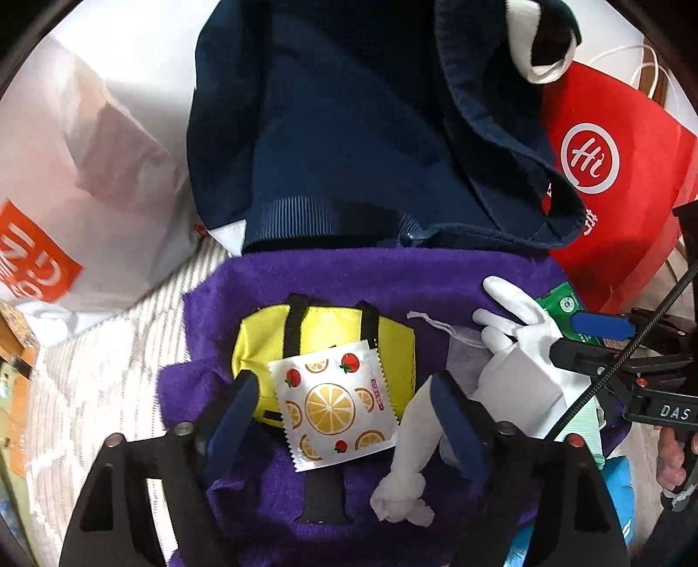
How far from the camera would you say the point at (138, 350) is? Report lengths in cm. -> 17 cm.
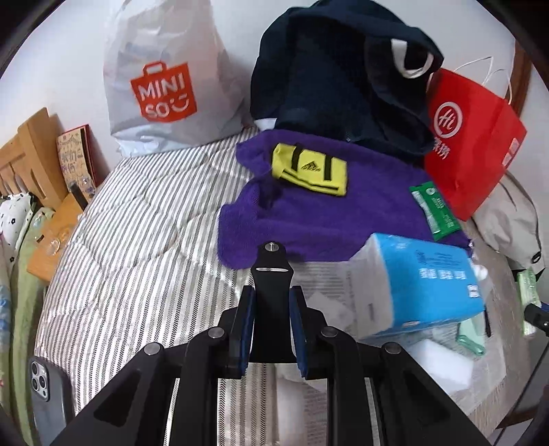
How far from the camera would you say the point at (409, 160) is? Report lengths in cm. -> 32 cm.
